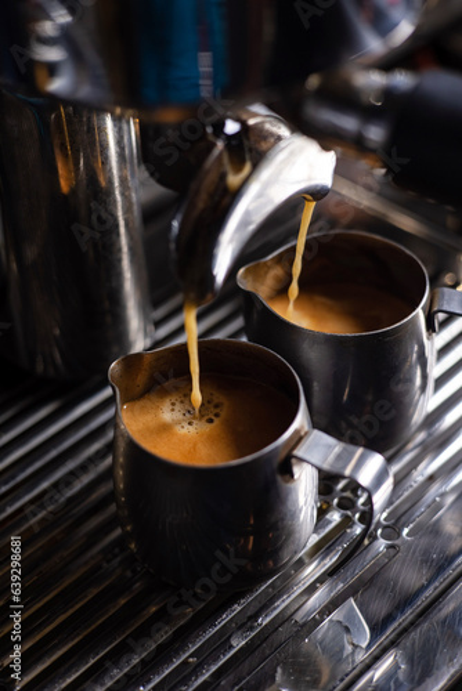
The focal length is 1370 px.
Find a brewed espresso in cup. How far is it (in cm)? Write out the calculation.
Position in the image: (215, 423)
Endpoints: (125, 423), (295, 413)
Span in the image = sqrt((295 - 125)^2 + (423 - 413)^2) = 170 px
Physical span: about 5.7 cm
Depth = focal length * physical span / span in the image = 1370 * 5.7 / 170 = 45.9 cm
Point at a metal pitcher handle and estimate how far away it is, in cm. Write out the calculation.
Position in the image: (349, 467)
Endpoints: (305, 436), (390, 495)
Span in the image = sqrt((390 - 305)^2 + (495 - 436)^2) = 103 px
Physical span: about 3.1 cm
Depth = focal length * physical span / span in the image = 1370 * 3.1 / 103 = 41.2 cm
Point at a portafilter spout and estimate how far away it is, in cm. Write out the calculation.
Position in the image: (242, 195)
Endpoints: (179, 278), (291, 129)
Span in the image = sqrt((291 - 179)^2 + (278 - 129)^2) = 186 px
Physical span: about 5.2 cm
Depth = focal length * physical span / span in the image = 1370 * 5.2 / 186 = 38.3 cm
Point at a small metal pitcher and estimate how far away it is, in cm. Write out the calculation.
Position in the image: (234, 492)
Endpoints: (115, 456), (381, 512)
Span in the image = sqrt((381 - 115)^2 + (512 - 456)^2) = 272 px
Physical span: about 8.2 cm
Depth = focal length * physical span / span in the image = 1370 * 8.2 / 272 = 41.3 cm
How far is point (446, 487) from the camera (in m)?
0.471
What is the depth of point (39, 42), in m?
0.341
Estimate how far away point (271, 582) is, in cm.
44.4
